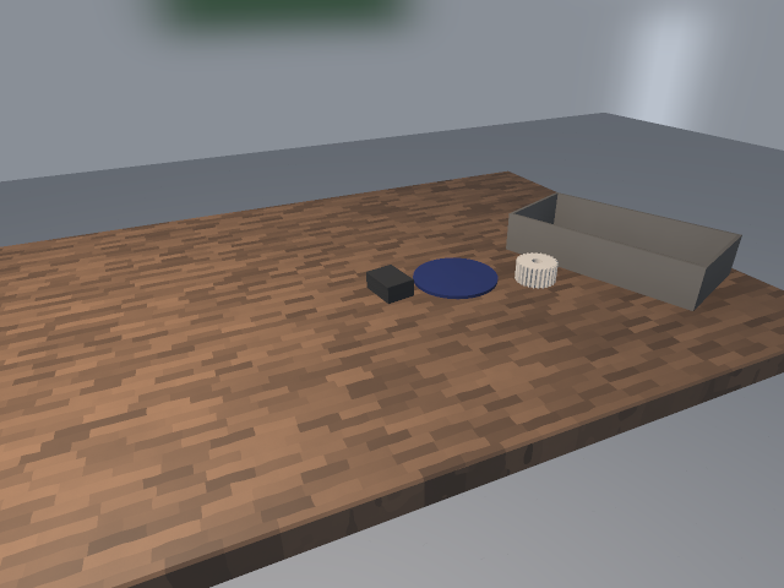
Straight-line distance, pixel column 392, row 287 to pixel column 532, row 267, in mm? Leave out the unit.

160

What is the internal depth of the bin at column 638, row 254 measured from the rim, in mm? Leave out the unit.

46

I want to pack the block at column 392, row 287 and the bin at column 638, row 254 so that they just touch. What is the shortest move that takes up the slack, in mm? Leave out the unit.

171

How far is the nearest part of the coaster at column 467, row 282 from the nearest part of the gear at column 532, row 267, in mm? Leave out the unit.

20

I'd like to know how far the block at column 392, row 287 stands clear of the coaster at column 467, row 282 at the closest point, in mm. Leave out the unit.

14

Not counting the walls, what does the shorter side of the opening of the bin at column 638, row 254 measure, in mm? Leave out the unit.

108

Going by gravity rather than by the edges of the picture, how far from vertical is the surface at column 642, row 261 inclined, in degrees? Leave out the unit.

0

